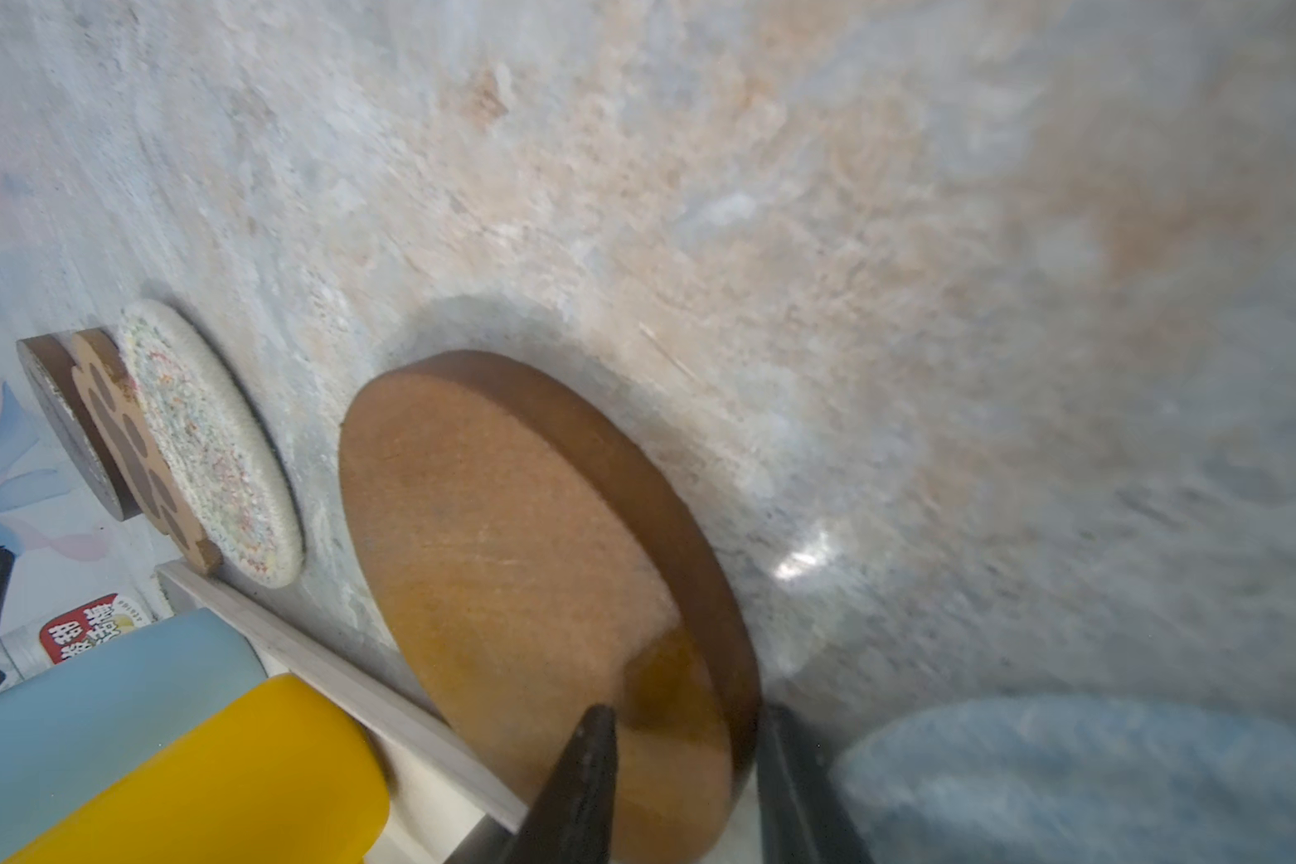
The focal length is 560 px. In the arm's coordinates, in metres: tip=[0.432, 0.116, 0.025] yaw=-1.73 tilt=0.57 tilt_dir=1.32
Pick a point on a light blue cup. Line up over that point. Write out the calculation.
Light blue cup: at (29, 753)
Spot straight below the gripper: (680, 737)
Offset right in the picture: about -0.282 m
Offset up in the picture: about -0.131 m
Picture right, in the arm's axes = (cos(yaw), sin(yaw)) = (cos(-1.73), sin(-1.73)) = (-0.159, -0.987)
Picture up, in the arm's axes = (-sin(yaw), cos(yaw)) = (0.987, -0.159)
Move = offset right * picture right + offset up * picture up = -0.282 * (-0.159, -0.987) + (-0.131) * (0.987, -0.159) = (-0.084, 0.299) m
Target = tip + move = (0.432, 0.116) + (-0.084, 0.299) = (0.348, 0.415) m
Length of the move = sqrt((-0.084)^2 + 0.299^2) = 0.311 m
Lined up to begin with (within 0.02 m)? 0.311 >= 0.02, so no
